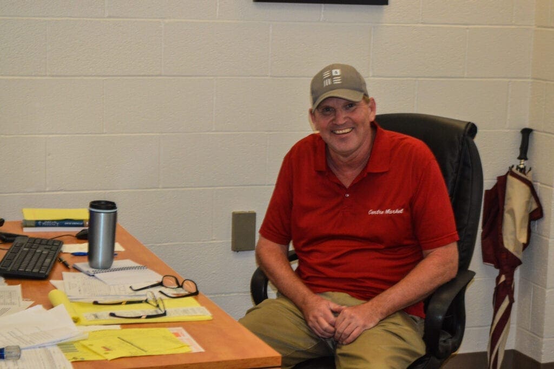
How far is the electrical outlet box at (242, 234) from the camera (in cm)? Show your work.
Opposite edges: (244, 210), (243, 251)
True size across the line of sight ≈ 15.5 cm
Size in pixels = sqrt((244 - 243)^2 + (251 - 210)^2) = 41 px
Focal length ≈ 1310 px
Distance from the camera = focal length * true size / size in pixels = 1310 * 15.5 / 41 = 495.2 cm
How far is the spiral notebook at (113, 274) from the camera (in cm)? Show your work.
Opposite edges: (80, 271), (159, 274)
True size across the line of sight ≈ 24.0 cm
Size in pixels = sqrt((159 - 80)^2 + (274 - 271)^2) = 79 px
Distance from the camera = focal length * true size / size in pixels = 1310 * 24.0 / 79 = 398.0 cm
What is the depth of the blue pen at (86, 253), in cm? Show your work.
Opposite edges: (71, 253), (117, 253)
True size across the line of sight ≈ 14.6 cm
Size in pixels = 117 - 71 = 46 px
Distance from the camera = focal length * true size / size in pixels = 1310 * 14.6 / 46 = 415.8 cm
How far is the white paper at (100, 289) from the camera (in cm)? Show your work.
Opposite edges: (61, 285), (144, 294)
True size across the line of sight ≈ 24.5 cm
Size in pixels = sqrt((144 - 61)^2 + (294 - 285)^2) = 83 px
Distance from the camera = focal length * true size / size in pixels = 1310 * 24.5 / 83 = 386.7 cm
